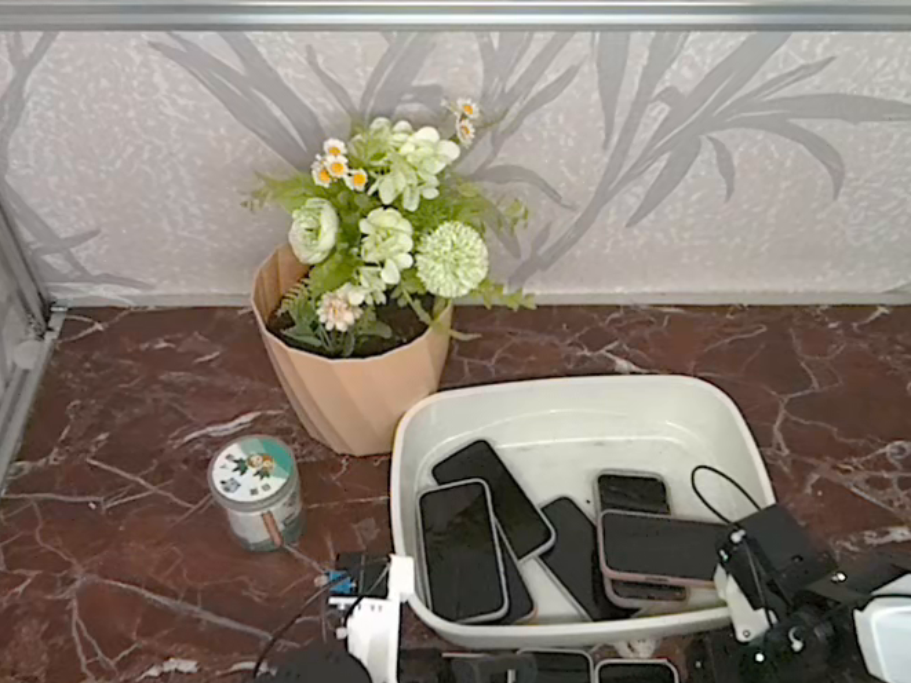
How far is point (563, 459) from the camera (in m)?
1.08
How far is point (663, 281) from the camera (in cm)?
125.8
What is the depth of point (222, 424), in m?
1.12
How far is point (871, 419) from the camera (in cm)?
112.4
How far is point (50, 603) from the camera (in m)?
0.98
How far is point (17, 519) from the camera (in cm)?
104.1
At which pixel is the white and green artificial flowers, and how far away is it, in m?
(387, 244), 0.857 m
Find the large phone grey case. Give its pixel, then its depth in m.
(472, 585), 0.949 m
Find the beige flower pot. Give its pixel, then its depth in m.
(354, 405), 0.986 m
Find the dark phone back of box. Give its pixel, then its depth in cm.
(477, 467), 105.7 cm
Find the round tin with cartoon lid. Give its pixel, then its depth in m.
(254, 474), 0.972 m
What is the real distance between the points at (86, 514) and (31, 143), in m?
0.40
